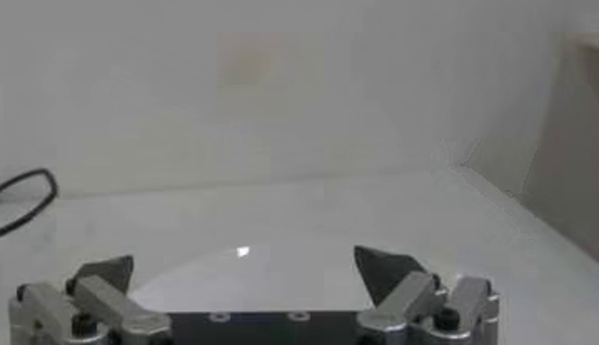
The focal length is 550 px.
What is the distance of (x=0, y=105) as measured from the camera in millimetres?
585

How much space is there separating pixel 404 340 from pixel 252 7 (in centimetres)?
51.0

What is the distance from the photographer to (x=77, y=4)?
564mm

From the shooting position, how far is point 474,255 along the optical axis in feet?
1.71

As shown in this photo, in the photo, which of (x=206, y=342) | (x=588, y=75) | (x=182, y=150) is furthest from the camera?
(x=588, y=75)

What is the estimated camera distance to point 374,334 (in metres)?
0.15

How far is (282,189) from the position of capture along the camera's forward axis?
0.66 meters

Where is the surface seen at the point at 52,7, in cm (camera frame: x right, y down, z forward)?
(-27.0, -18.0, 56.0)

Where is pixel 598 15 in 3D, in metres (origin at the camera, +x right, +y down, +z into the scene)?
(0.348, -0.186, 0.689)

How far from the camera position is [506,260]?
0.51 meters

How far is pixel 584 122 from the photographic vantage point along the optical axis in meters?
0.73

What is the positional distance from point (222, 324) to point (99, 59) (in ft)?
1.65

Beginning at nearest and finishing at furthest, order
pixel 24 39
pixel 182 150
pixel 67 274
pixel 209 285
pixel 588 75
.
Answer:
pixel 209 285, pixel 67 274, pixel 24 39, pixel 182 150, pixel 588 75

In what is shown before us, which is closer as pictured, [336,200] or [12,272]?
[12,272]

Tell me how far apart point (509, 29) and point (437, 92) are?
0.11 metres

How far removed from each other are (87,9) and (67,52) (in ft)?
0.18

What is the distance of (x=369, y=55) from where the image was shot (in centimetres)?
65.0

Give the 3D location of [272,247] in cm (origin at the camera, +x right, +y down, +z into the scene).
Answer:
(-2.4, 6.3, 47.3)

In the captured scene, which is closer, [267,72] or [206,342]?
[206,342]

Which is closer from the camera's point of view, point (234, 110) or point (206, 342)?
point (206, 342)

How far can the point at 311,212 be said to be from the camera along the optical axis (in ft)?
1.97

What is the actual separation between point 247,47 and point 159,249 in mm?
248

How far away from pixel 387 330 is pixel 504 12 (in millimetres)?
600
